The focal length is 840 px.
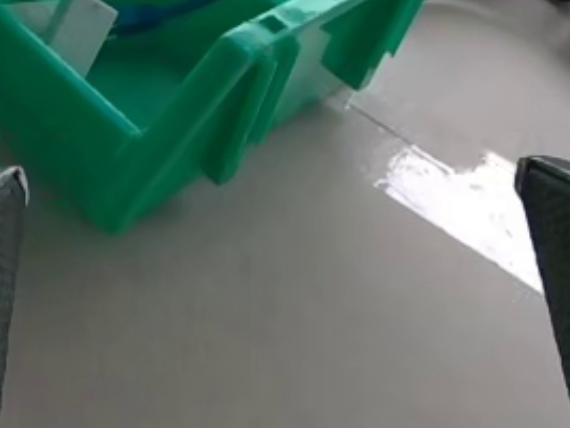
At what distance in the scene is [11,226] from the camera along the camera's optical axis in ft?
0.318

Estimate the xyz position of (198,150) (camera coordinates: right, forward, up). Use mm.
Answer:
(-27, 256, 20)

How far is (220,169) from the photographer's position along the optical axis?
0.264 m

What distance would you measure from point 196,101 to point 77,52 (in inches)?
3.51

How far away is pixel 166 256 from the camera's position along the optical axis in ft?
0.908

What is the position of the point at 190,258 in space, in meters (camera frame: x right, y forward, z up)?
(-0.032, 0.280, -0.014)

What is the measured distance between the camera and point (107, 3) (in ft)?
1.090

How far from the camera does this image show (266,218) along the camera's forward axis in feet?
1.001

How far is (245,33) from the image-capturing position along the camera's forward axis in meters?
0.233

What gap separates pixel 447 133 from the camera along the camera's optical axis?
0.375m

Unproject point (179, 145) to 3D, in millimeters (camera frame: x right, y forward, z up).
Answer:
(-30, 238, 20)

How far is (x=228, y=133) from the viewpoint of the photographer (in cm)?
25.4

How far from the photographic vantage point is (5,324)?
96 millimetres
